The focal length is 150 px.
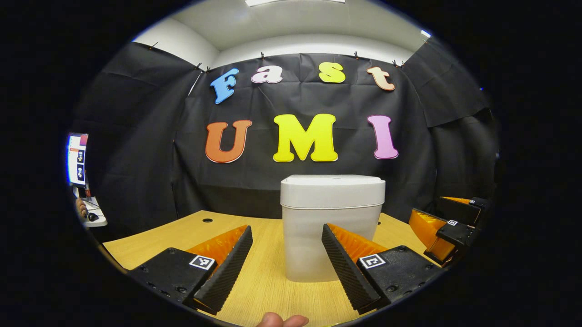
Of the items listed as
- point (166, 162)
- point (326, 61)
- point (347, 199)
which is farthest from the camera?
point (326, 61)

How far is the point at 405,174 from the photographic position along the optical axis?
638 mm

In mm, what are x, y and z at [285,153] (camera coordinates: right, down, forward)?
(-18, -76, 728)

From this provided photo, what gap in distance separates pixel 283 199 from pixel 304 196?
1.38 inches

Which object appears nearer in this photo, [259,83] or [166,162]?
[166,162]

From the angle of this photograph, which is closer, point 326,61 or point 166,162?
point 166,162

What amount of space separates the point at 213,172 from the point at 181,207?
1.238 feet

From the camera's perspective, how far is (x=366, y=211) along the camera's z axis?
206 millimetres

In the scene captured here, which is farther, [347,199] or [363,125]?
[363,125]

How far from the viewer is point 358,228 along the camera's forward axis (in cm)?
20.8

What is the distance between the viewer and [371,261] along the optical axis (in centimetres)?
6.1

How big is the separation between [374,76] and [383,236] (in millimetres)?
1090

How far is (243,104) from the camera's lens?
778 millimetres

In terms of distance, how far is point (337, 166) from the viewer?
0.690 m

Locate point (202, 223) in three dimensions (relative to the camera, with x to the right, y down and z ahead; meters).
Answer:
(-0.384, 0.287, 0.512)

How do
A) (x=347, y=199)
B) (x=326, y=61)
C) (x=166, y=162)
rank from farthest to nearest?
(x=326, y=61) → (x=166, y=162) → (x=347, y=199)

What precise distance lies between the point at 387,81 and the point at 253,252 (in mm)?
1331

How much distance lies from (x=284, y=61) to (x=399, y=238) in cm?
129.5

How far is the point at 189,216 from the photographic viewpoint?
0.551 meters

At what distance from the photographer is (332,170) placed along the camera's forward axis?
69.3 cm

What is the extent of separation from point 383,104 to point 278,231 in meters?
0.976

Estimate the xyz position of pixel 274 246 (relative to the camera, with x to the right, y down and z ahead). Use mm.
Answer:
(-48, 300, 412)

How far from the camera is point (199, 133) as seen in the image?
765 millimetres
